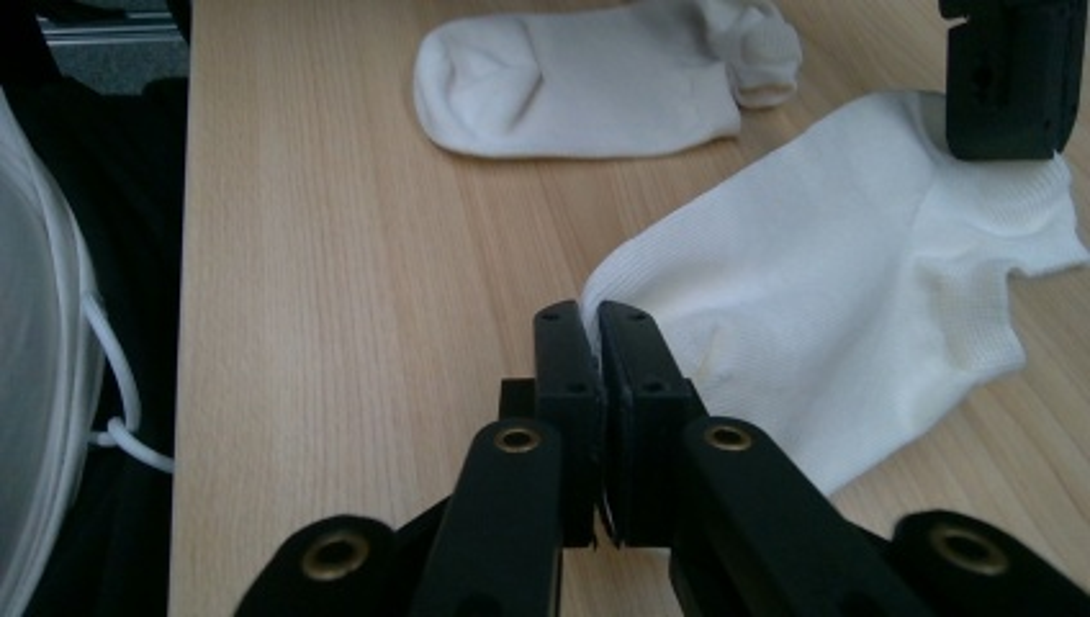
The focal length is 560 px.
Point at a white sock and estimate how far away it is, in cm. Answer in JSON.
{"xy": [592, 83], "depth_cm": 21.8}
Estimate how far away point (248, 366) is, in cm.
14.6
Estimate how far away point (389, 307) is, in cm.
16.0
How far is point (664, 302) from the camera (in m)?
0.118
